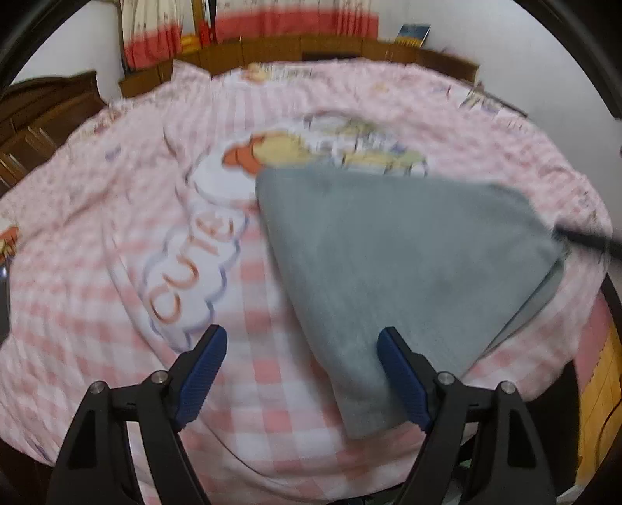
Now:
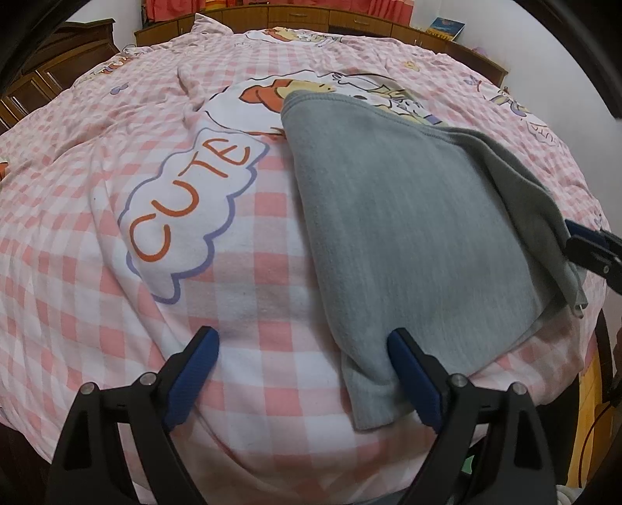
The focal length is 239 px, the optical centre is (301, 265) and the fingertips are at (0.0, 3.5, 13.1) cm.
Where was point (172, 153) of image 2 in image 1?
[172, 230]
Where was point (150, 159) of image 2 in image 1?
[155, 236]
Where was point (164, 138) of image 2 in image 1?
[163, 213]
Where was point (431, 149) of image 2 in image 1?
[388, 190]
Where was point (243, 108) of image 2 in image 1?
[225, 175]
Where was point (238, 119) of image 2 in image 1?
[222, 187]
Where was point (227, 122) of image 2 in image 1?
[213, 190]
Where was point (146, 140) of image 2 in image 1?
[148, 217]
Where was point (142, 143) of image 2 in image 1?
[144, 219]
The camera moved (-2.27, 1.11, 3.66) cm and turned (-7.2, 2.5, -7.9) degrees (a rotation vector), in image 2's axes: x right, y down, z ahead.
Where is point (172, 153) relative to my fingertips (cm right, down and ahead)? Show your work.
Match in image 1: (172, 230)
Lens distortion: too large to triangulate
Depth ≈ 14.2 cm
Right of the camera ≈ -9.4 cm
Down from the camera ≈ -8.1 cm
Offset = (right, down, depth) - fingertips = (-9.4, -8.1, 14.2) - (0.0, 3.5, 13.1) = (-9.4, -11.6, 1.1) cm
If I closed now, would that point be between the fingertips? no
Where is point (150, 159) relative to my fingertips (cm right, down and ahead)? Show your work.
Match in image 1: (155, 236)
Lens distortion: too large to triangulate
Depth ≈ 14.0 cm
Right of the camera ≈ -11.3 cm
Down from the camera ≈ -7.9 cm
Offset = (right, down, depth) - fingertips = (-11.3, -7.9, 14.0) - (0.0, 3.5, 13.1) = (-11.3, -11.4, 0.9) cm
If I closed now, would that point be between the fingertips? no
